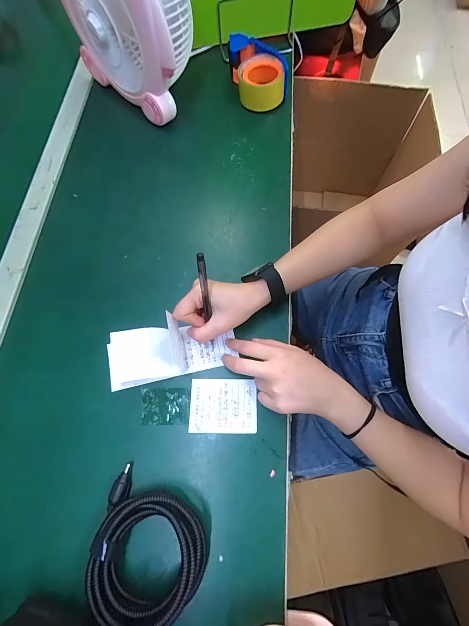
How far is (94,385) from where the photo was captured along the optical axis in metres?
0.394

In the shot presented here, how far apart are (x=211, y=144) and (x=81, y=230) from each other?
269 millimetres

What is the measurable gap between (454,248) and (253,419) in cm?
28.3

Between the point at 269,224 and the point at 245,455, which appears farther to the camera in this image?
the point at 269,224

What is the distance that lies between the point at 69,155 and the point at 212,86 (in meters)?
0.291

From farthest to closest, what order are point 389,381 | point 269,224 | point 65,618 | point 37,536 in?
point 269,224 > point 389,381 > point 37,536 > point 65,618

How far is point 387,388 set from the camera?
0.426m

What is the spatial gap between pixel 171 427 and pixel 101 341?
6.02 inches

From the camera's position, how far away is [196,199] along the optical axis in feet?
1.607

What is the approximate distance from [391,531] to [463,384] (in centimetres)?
60.5

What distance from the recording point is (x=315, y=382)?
13.66 inches

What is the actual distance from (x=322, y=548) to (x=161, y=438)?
1.819ft

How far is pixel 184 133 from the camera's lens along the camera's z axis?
1.720 feet

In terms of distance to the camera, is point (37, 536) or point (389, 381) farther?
point (389, 381)

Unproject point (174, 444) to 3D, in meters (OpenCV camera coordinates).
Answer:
(-0.074, 0.162, 0.368)

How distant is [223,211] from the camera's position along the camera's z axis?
480mm

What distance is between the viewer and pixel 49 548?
0.332m

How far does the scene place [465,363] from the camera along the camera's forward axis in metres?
0.244

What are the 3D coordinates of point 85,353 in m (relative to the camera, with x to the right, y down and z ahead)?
(-0.204, 0.055, 0.407)

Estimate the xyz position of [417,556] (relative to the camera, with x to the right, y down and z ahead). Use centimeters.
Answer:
(40.0, 53.3, 64.8)

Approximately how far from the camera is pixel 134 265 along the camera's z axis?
450 mm

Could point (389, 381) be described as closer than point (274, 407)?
No

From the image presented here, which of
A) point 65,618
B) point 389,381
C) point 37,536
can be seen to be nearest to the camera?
point 65,618
